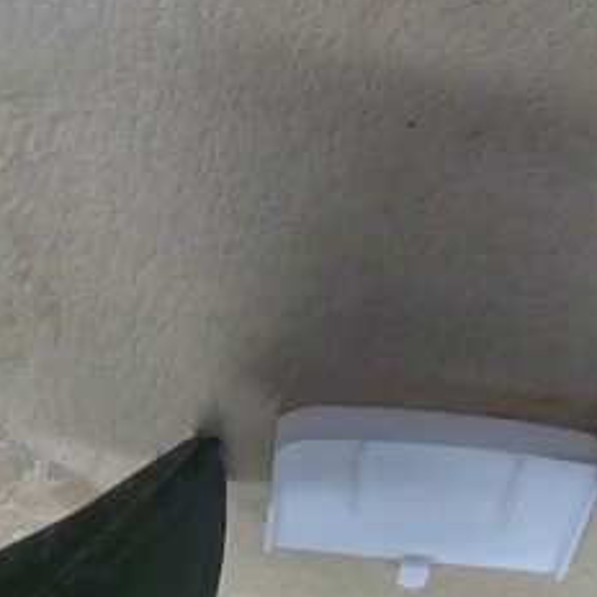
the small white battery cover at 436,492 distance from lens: 14.5 cm
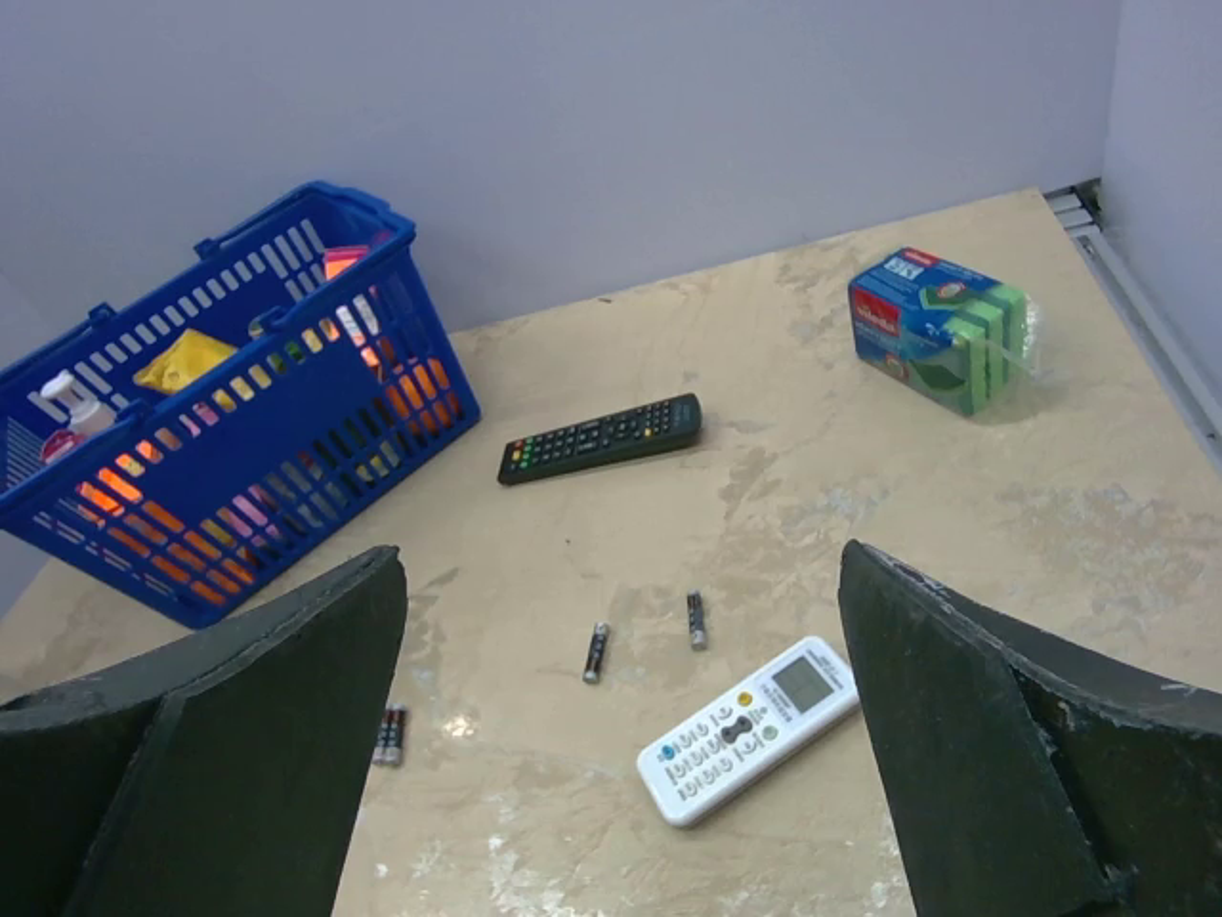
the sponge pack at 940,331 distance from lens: 51.1 cm
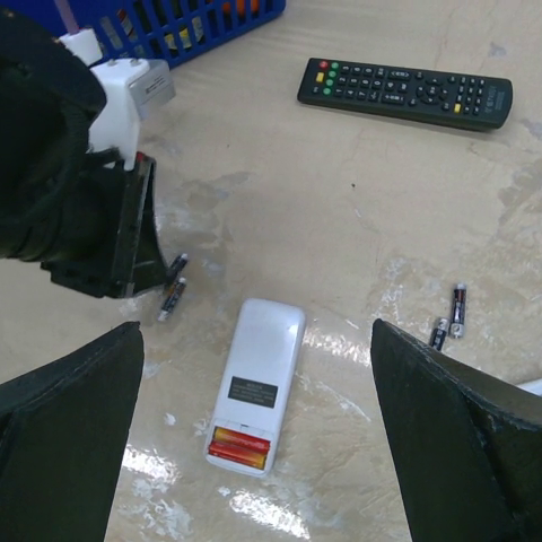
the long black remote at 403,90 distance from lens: 39.6 cm
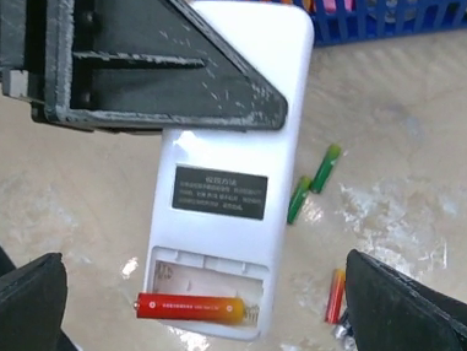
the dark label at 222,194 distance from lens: 18.9 cm
